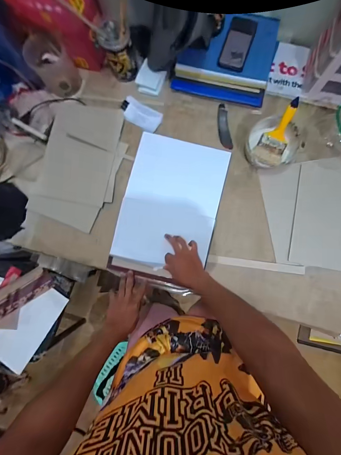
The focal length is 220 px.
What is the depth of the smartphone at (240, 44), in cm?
65.5
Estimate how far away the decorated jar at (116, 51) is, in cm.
63.9
